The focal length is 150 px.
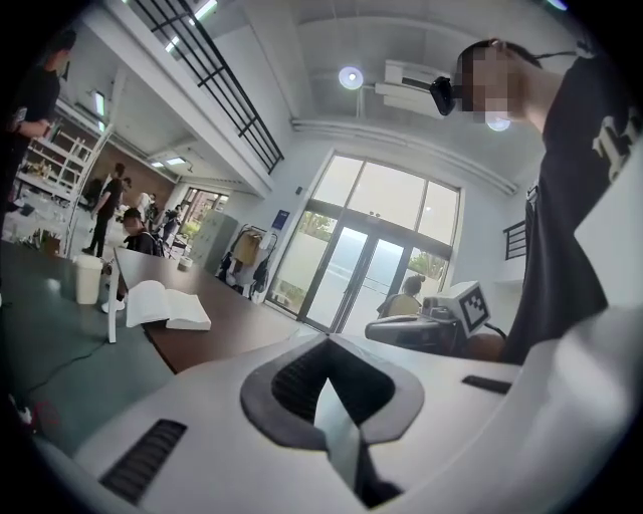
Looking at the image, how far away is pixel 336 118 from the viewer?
3233 millimetres

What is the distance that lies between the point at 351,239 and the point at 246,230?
225.7 cm

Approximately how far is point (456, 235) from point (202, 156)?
6054mm

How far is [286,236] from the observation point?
328.9cm

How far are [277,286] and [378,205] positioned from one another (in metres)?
2.969

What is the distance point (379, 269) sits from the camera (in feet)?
9.917

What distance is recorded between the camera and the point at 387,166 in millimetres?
3369

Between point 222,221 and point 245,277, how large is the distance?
1465 millimetres

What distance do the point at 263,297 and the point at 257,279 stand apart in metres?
0.668

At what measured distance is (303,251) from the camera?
341.3 cm

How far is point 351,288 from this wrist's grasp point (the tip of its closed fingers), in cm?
303.4

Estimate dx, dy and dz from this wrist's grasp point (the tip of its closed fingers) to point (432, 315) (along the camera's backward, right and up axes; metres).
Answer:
(-0.087, 0.157, -0.032)

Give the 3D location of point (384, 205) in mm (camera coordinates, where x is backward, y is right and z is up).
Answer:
(-3233, 1362, 1249)

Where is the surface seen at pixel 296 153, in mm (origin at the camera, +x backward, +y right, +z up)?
(-3657, -760, 2949)

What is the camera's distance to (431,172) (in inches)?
116.04

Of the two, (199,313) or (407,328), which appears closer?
(407,328)

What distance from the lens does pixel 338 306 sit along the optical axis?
3038 millimetres

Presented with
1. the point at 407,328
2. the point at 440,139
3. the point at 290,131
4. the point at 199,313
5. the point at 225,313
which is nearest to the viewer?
the point at 407,328

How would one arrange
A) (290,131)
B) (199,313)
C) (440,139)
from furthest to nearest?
(290,131) > (440,139) > (199,313)

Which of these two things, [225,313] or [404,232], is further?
[404,232]

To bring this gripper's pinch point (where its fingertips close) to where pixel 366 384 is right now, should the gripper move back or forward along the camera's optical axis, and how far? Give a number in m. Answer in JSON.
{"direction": "back", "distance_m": 0.034}

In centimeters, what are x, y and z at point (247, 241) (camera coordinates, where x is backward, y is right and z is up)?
(-298.0, -160.9, 38.8)

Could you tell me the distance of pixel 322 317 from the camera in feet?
10.069

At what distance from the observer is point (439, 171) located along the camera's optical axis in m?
2.909

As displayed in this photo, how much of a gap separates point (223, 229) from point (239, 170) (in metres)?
1.428

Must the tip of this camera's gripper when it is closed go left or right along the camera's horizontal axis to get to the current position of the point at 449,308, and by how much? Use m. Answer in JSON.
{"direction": "right", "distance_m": 0.174}

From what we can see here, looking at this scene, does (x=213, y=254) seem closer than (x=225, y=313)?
No
